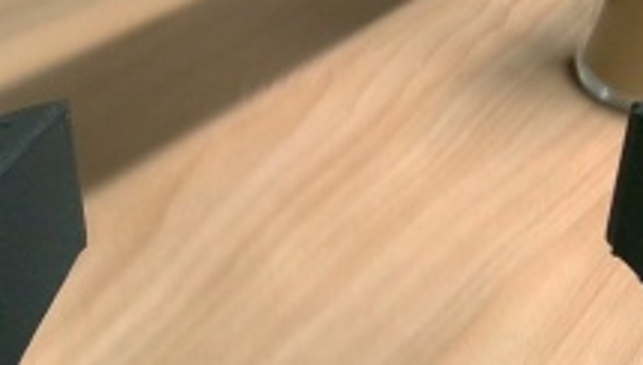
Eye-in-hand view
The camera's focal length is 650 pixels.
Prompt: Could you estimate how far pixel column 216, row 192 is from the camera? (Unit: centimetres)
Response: 27.1

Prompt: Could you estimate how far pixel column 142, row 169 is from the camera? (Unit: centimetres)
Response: 27.8

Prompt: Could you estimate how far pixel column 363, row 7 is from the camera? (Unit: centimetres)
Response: 39.3

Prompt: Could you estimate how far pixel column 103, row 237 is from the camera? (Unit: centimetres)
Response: 25.0

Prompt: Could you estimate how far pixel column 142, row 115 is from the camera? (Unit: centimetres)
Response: 30.4

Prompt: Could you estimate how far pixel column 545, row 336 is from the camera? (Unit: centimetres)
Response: 23.4

